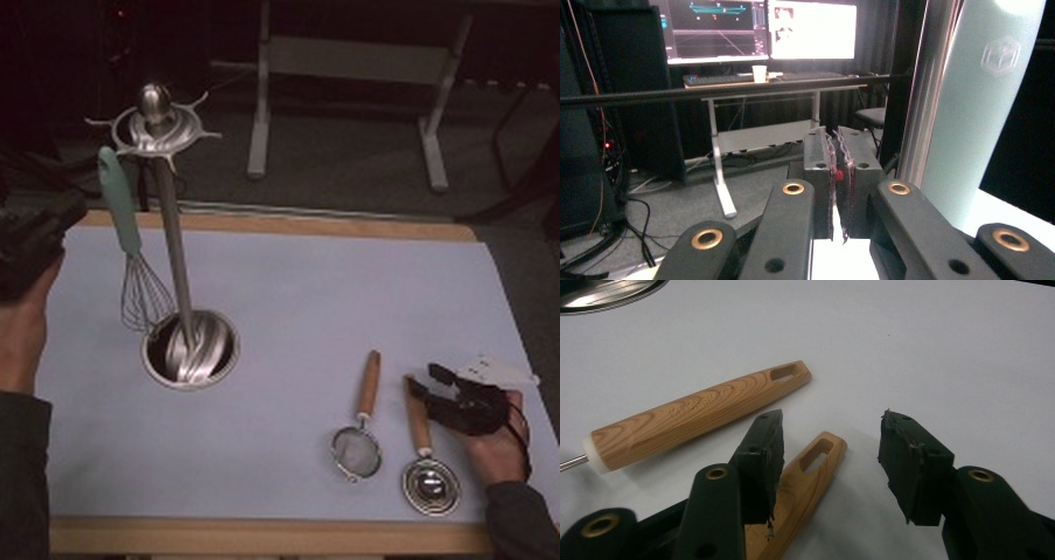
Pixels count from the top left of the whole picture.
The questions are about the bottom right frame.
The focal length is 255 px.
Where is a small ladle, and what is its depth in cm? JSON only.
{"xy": [805, 475], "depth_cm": 11.4}
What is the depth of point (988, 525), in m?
0.050
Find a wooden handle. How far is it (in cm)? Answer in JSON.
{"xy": [700, 414], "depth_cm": 13.0}
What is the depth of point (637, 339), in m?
0.214
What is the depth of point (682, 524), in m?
0.051
